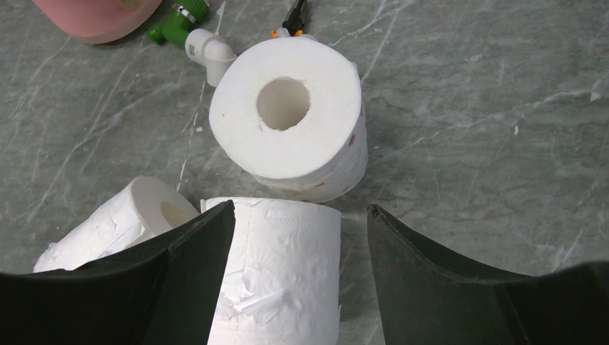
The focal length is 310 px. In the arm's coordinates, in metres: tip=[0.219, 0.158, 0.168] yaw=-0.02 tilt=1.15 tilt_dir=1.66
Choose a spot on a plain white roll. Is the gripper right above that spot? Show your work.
Plain white roll: pixel (281, 273)
Where the gripper would land: (330, 226)
Gap right in the image ~ -0.027 m
Gap up in the image ~ -0.032 m
Image right, in the arm's axes = (cos(yaw), sin(yaw)) = (cos(-0.02), sin(-0.02)) = (1.000, -0.020)
Image up, in the arm's axes = (-sin(yaw), cos(yaw)) = (0.020, 1.000)
Move = gap right * image right + gap up * image up = -0.027 * (1.000, -0.020) + (-0.032) * (0.020, 1.000) = (-0.028, -0.031) m
New position = tip + move = (0.219, 0.158) + (-0.028, -0.031) = (0.191, 0.127) m
Length of the move = sqrt((-0.028)**2 + (-0.031)**2) = 0.042 m
Lined up (within 0.02 m)? 0.042 >= 0.02, so no
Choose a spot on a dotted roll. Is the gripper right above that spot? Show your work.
Dotted roll: pixel (287, 115)
Where the gripper would land: (330, 226)
Gap right in the image ~ -0.029 m
Gap up in the image ~ 0.084 m
Image right, in the arm's axes = (cos(yaw), sin(yaw)) = (cos(-0.02), sin(-0.02)) = (1.000, -0.020)
Image up, in the arm's axes = (-sin(yaw), cos(yaw)) = (0.020, 1.000)
Move = gap right * image right + gap up * image up = -0.029 * (1.000, -0.020) + 0.084 * (0.020, 1.000) = (-0.027, 0.085) m
New position = tip + move = (0.219, 0.158) + (-0.027, 0.085) = (0.192, 0.243) m
Length of the move = sqrt((-0.027)**2 + 0.085**2) = 0.089 m
Lined up (within 0.02 m)? 0.089 >= 0.02, so no
